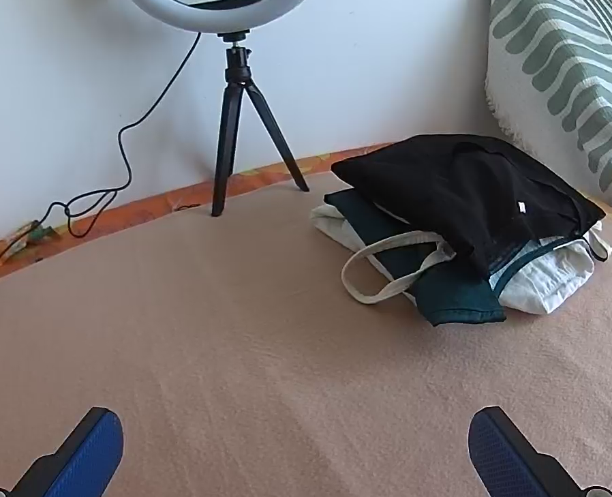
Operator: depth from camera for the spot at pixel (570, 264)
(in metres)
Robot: The depth is 0.358 metres.
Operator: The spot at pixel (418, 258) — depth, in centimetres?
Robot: It's about 32.7 centimetres away.
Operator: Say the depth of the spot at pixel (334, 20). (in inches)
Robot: 23.1 inches, roughly.
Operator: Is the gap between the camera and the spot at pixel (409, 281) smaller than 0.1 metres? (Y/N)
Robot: N.
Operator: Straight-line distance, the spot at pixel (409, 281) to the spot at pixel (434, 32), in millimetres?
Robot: I'd say 581 millimetres.
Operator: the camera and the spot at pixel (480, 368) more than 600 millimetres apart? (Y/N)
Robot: N.
